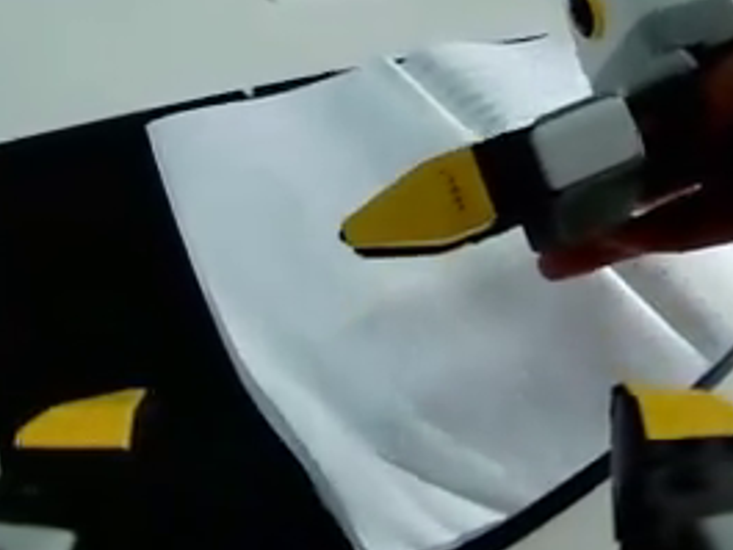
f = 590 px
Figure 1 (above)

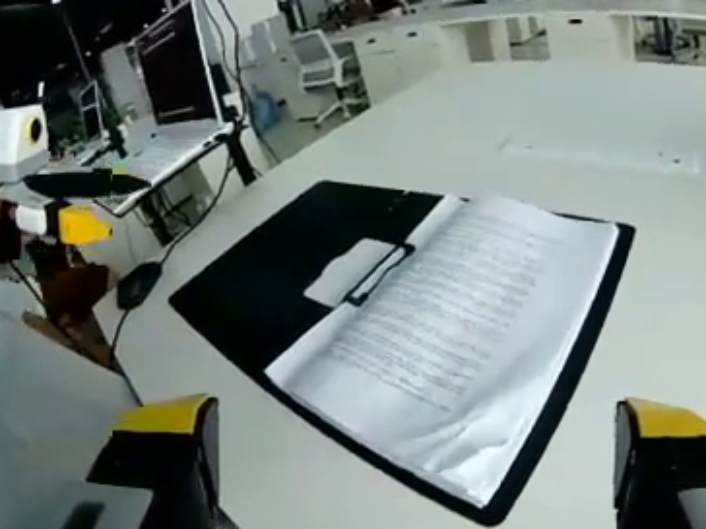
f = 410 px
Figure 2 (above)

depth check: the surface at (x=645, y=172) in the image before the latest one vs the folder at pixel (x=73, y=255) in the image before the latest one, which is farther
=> The folder at pixel (x=73, y=255) in the image before the latest one sits farther back.
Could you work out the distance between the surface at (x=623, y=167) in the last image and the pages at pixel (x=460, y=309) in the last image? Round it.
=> Approximately 0.31 m.
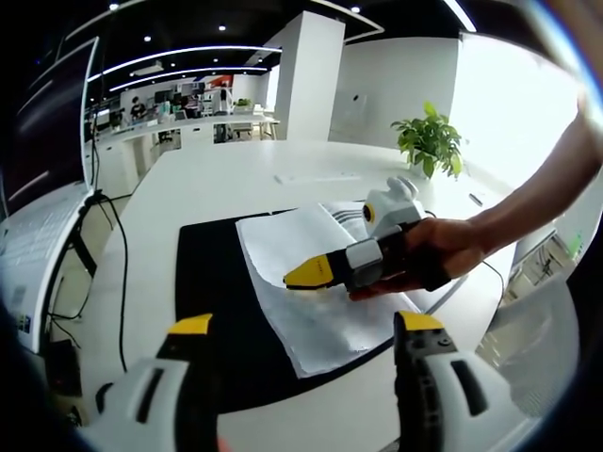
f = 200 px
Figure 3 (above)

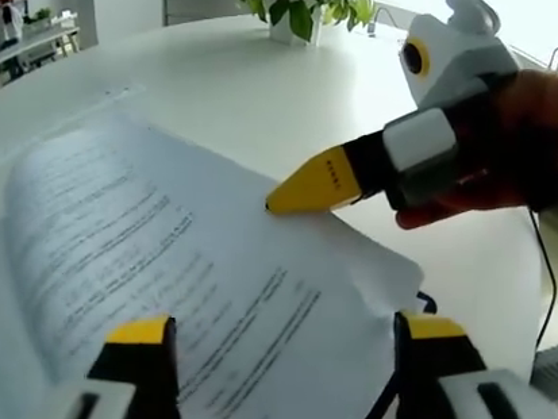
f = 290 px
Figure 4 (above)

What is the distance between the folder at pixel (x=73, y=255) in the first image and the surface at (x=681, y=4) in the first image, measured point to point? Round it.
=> I get 0.30 m.
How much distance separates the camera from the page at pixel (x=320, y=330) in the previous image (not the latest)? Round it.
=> 0.20 m.
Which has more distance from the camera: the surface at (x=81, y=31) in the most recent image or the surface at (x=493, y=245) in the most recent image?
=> I'd go with the surface at (x=81, y=31) in the most recent image.
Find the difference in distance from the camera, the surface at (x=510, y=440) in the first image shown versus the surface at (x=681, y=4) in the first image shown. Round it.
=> Estimated 0.05 m.
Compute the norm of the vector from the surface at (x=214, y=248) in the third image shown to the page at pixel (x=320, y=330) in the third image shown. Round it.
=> roughly 0.21 m
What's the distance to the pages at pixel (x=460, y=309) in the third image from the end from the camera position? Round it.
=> The depth is 0.33 m.
